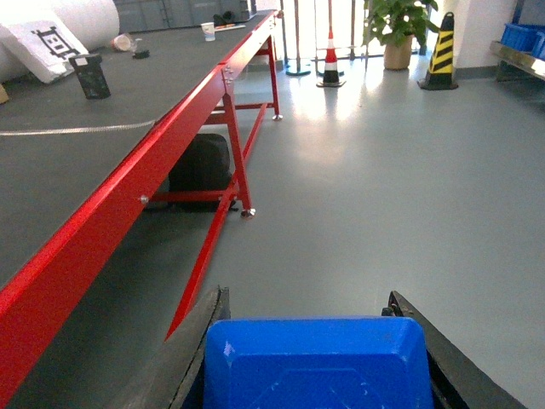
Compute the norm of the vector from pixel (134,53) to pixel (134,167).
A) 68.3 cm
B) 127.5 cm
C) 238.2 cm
B
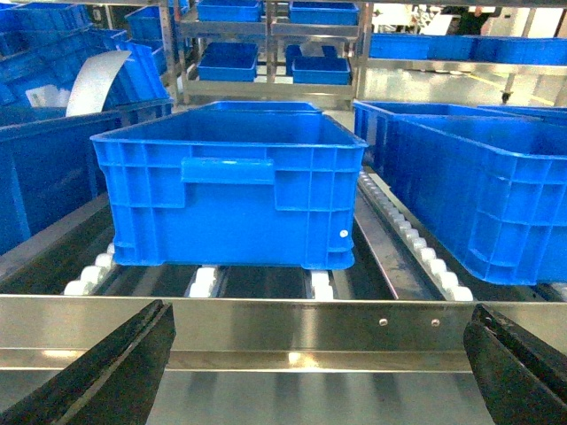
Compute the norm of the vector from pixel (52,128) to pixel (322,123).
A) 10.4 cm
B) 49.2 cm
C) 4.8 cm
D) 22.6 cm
B
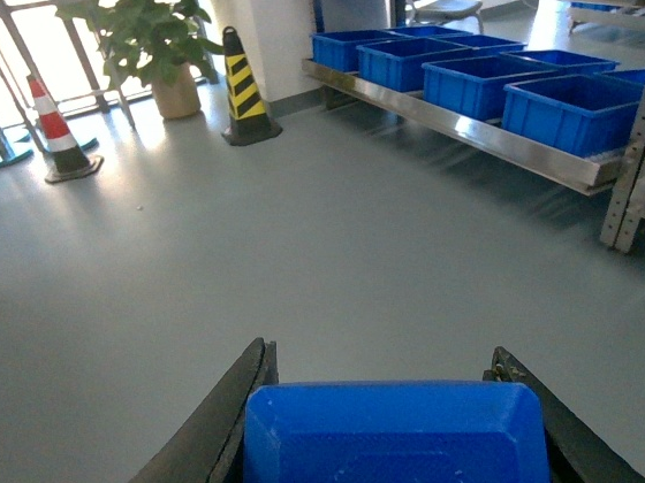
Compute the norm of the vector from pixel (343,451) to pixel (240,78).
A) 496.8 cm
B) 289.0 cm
B
